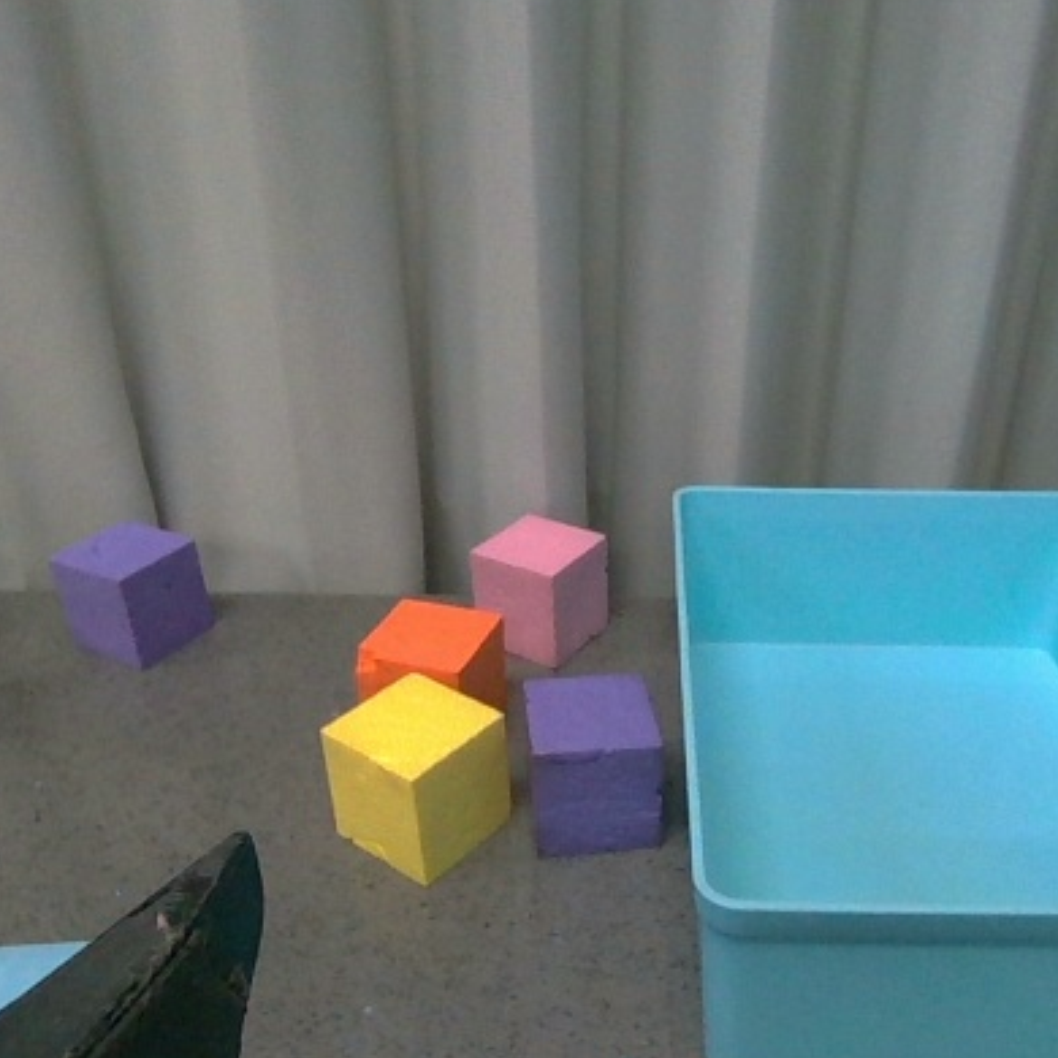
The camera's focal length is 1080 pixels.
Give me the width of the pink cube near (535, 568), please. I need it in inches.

I'd say 3.2 inches.

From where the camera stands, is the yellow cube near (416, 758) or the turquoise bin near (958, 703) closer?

I'd say the yellow cube.

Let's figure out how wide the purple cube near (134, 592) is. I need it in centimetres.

Maybe 8.3 centimetres.

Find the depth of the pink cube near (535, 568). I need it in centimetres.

It's roughly 62.9 centimetres from the lens.

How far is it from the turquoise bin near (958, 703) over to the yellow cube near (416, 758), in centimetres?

About 31.4 centimetres apart.

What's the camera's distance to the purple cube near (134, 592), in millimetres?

628 millimetres or so.

